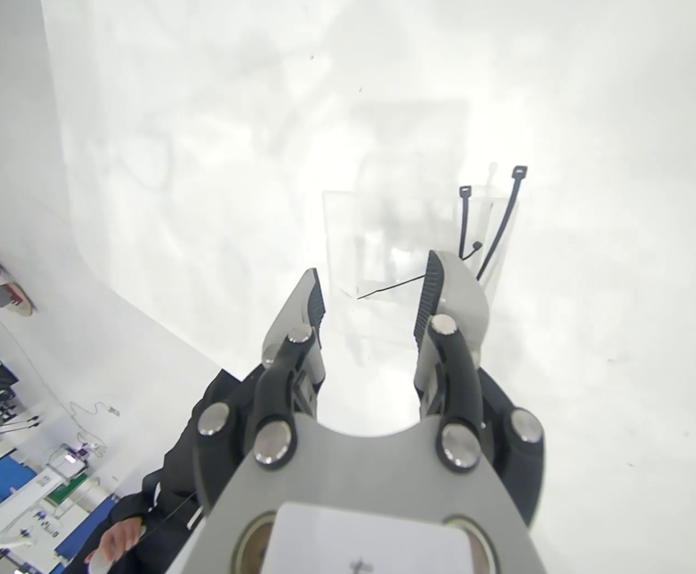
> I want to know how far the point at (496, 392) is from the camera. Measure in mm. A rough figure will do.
74 millimetres.
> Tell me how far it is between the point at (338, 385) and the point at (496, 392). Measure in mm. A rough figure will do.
206 millimetres.
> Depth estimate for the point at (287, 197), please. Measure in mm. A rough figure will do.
181 millimetres.
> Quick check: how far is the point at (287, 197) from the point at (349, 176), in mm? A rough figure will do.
52 millimetres.
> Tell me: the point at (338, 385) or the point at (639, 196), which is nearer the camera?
The point at (639, 196).
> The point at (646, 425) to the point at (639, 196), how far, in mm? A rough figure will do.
162 millimetres.
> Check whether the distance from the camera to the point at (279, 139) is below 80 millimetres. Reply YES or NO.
NO.
